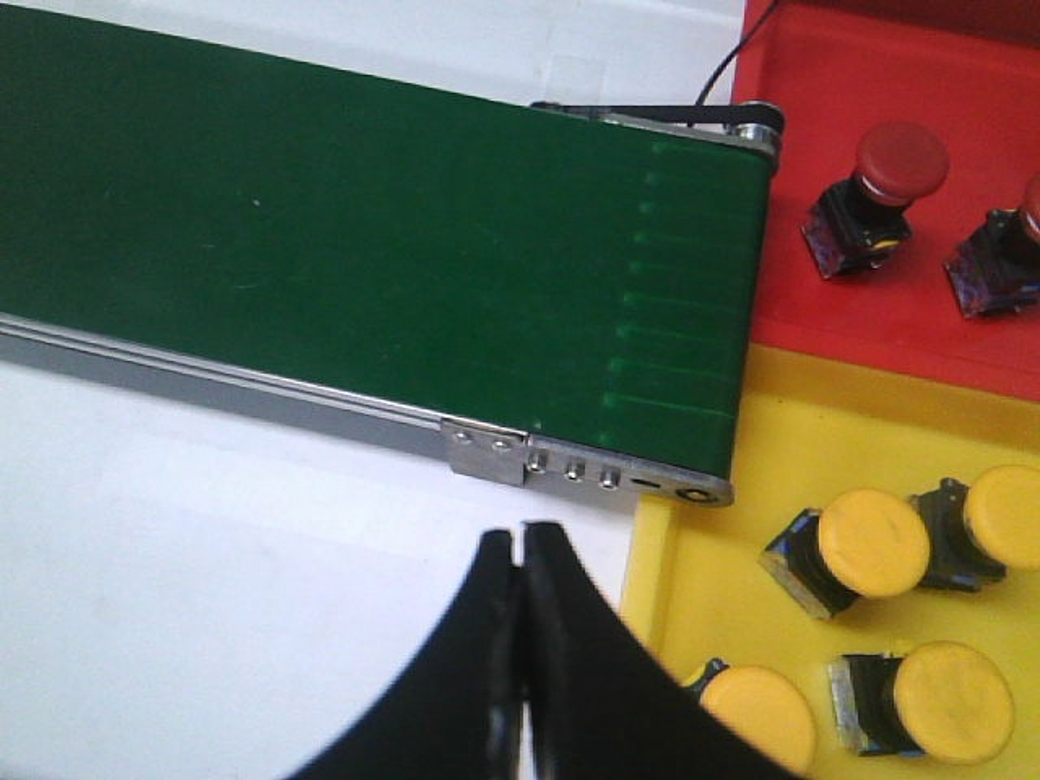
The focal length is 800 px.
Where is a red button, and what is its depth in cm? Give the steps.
Position in the image: (901, 158)
Edges: (857, 161), (948, 161)
Apparent span = 948 - 857 = 91 px
Physical span ≈ 3.7 cm
Depth = focal length * physical span / apparent span = 800 * 3.7 / 91 = 32.5 cm
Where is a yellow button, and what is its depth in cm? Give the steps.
Position in the image: (954, 706)
Edges: (896, 702), (1013, 702)
Apparent span = 1013 - 896 = 117 px
Physical span ≈ 3.7 cm
Depth = focal length * physical span / apparent span = 800 * 3.7 / 117 = 25.3 cm
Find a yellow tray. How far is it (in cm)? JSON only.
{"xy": [829, 426], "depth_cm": 37.4}
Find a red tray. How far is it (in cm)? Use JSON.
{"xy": [847, 69], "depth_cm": 45.3}
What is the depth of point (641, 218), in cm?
33.7
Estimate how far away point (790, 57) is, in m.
0.456
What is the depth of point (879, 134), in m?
0.343
